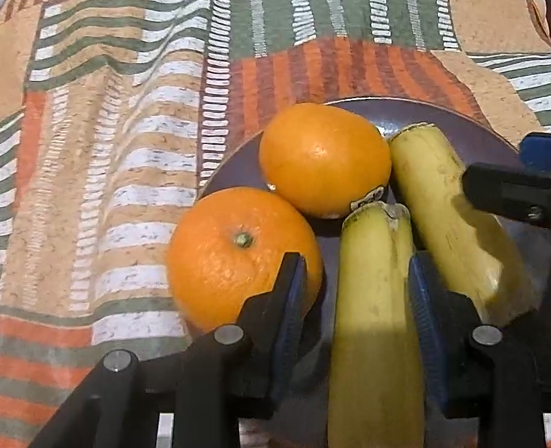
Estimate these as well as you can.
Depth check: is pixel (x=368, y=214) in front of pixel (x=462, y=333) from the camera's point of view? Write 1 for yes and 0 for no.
0
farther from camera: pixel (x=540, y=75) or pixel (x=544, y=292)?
pixel (x=540, y=75)
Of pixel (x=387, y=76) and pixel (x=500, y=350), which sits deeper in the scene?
pixel (x=387, y=76)
